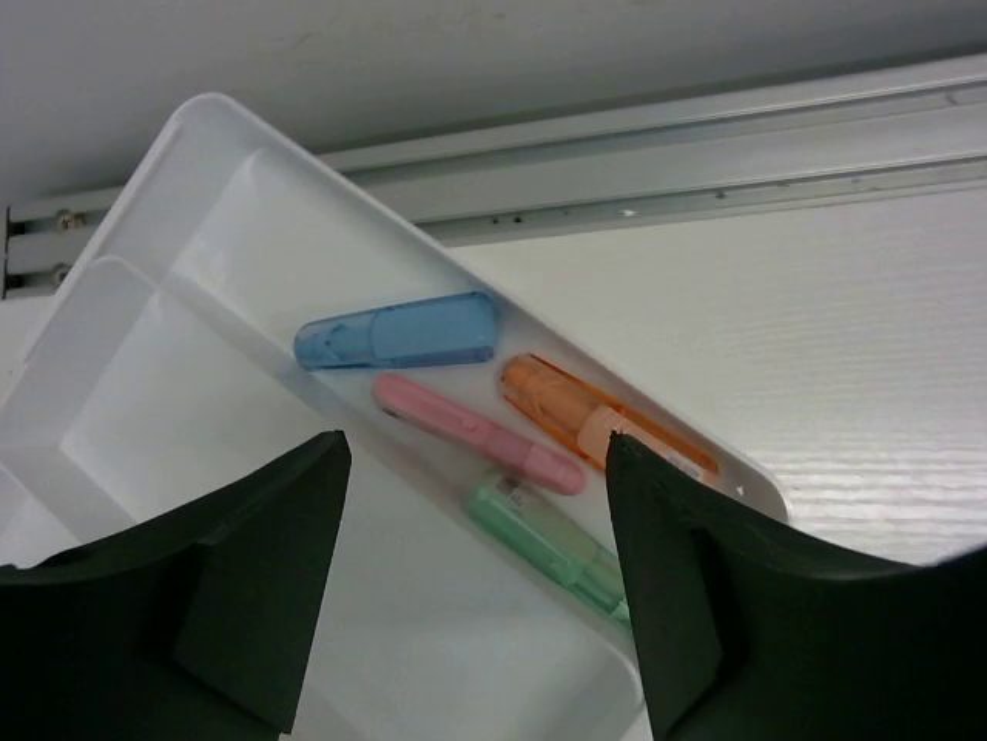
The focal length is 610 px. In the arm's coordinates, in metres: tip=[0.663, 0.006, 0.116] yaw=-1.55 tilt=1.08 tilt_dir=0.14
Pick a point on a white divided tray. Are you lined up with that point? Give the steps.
White divided tray: at (159, 389)
Spot straight below the gripper: (528, 460)
Error right in the picture ~ -0.167 m
Error up in the picture ~ 0.035 m
Picture right, in the arm's axes = (cos(yaw), sin(yaw)) = (cos(-1.55), sin(-1.55)) = (0.021, -1.000)
Picture up, in the arm's axes = (-sin(yaw), cos(yaw)) = (1.000, 0.021)
Move = error right * picture right + error up * picture up = -0.167 * (0.021, -1.000) + 0.035 * (1.000, 0.021) = (0.031, 0.168) m
Goal = tip + move = (0.663, 0.006) + (0.031, 0.168) = (0.694, 0.174) m
Length of the move = sqrt(0.031**2 + 0.168**2) = 0.171 m
Lined up (within 0.02 m)? 0.171 >= 0.02, so no
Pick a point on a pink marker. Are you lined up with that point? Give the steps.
Pink marker: at (406, 400)
Spot straight below the gripper: (528, 460)
Error right in the picture ~ -0.047 m
Error up in the picture ~ 0.024 m
Picture right, in the arm's axes = (cos(yaw), sin(yaw)) = (cos(-1.55), sin(-1.55)) = (0.021, -1.000)
Picture up, in the arm's axes = (-sin(yaw), cos(yaw)) = (1.000, 0.021)
Move = error right * picture right + error up * picture up = -0.047 * (0.021, -1.000) + 0.024 * (1.000, 0.021) = (0.023, 0.048) m
Goal = tip + move = (0.663, 0.006) + (0.023, 0.048) = (0.686, 0.054) m
Length of the move = sqrt(0.023**2 + 0.048**2) = 0.053 m
Lined up (within 0.02 m)? 0.053 >= 0.02, so no
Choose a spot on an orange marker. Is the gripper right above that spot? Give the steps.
Orange marker: at (560, 402)
Spot straight below the gripper: (528, 460)
Error right in the picture ~ 0.012 m
Error up in the picture ~ 0.021 m
Picture right, in the arm's axes = (cos(yaw), sin(yaw)) = (cos(-1.55), sin(-1.55)) = (0.021, -1.000)
Picture up, in the arm's axes = (-sin(yaw), cos(yaw)) = (1.000, 0.021)
Move = error right * picture right + error up * picture up = 0.012 * (0.021, -1.000) + 0.021 * (1.000, 0.021) = (0.021, -0.012) m
Goal = tip + move = (0.663, 0.006) + (0.021, -0.012) = (0.684, -0.006) m
Length of the move = sqrt(0.021**2 + (-0.012)**2) = 0.024 m
Lined up (within 0.02 m)? 0.024 >= 0.02, so no
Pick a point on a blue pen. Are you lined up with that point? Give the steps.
Blue pen: at (451, 331)
Spot straight below the gripper: (528, 460)
Error right in the picture ~ -0.027 m
Error up in the picture ~ 0.049 m
Picture right, in the arm's axes = (cos(yaw), sin(yaw)) = (cos(-1.55), sin(-1.55)) = (0.021, -1.000)
Picture up, in the arm's axes = (-sin(yaw), cos(yaw)) = (1.000, 0.021)
Move = error right * picture right + error up * picture up = -0.027 * (0.021, -1.000) + 0.049 * (1.000, 0.021) = (0.048, 0.028) m
Goal = tip + move = (0.663, 0.006) + (0.048, 0.028) = (0.711, 0.034) m
Length of the move = sqrt(0.048**2 + 0.028**2) = 0.056 m
Lined up (within 0.02 m)? 0.056 >= 0.02, so no
